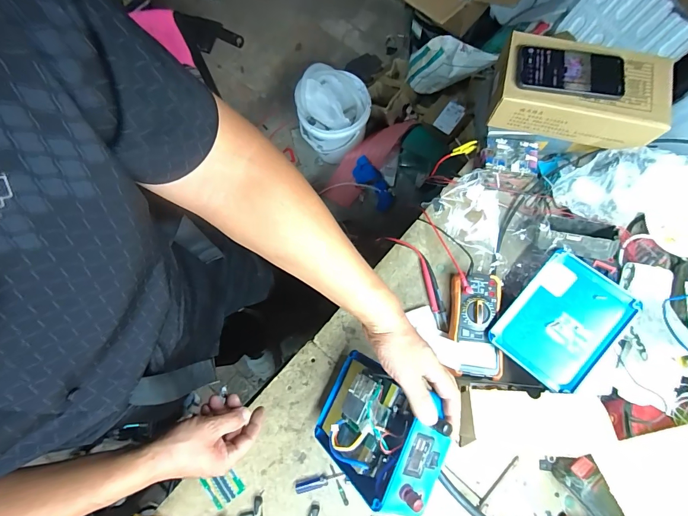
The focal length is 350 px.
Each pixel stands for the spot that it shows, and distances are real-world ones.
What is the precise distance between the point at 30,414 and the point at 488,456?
0.63 metres

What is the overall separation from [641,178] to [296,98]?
3.314ft

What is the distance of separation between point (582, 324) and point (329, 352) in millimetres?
415

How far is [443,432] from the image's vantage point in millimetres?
403

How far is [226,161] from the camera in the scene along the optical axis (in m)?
0.28

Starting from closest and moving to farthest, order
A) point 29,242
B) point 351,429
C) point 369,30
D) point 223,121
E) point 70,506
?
point 29,242 < point 223,121 < point 70,506 < point 351,429 < point 369,30

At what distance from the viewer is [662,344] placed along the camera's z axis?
555mm

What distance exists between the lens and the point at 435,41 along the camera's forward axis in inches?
44.91

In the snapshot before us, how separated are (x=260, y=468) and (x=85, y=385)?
0.40 metres

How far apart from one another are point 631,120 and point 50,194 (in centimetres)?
73.0

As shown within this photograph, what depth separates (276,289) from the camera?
123.2cm

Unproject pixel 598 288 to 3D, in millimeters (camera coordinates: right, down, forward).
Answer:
(410, 49, 571)

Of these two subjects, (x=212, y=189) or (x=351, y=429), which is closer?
(x=212, y=189)

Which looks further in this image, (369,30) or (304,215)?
(369,30)

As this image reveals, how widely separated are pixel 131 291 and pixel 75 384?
0.269 feet

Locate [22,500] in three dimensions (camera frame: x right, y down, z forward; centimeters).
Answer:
(-30.4, 23.0, 33.6)

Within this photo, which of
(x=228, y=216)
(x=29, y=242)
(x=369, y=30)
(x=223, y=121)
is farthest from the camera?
(x=369, y=30)

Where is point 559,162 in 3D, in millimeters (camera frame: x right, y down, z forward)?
(408, -181, 671)

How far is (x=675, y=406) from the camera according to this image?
21.89 inches

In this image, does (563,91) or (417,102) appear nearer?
(563,91)

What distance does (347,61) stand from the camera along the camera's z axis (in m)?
1.60

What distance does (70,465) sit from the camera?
379 millimetres

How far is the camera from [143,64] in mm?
214
